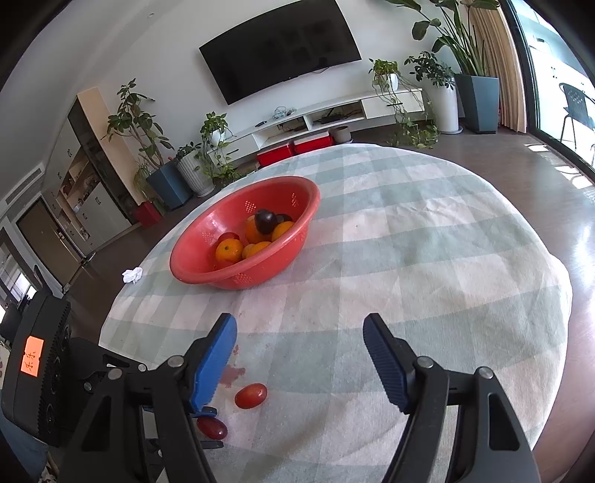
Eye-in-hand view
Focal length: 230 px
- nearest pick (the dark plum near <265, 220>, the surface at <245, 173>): the dark plum near <265, 220>
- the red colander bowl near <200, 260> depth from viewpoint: 29 cm
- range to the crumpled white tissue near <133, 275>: 37 cm
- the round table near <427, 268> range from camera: 18 cm
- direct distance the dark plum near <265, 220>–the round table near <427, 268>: 17 cm
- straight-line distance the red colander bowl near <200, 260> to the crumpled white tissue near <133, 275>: 22 cm
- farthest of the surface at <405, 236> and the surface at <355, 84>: the surface at <355, 84>
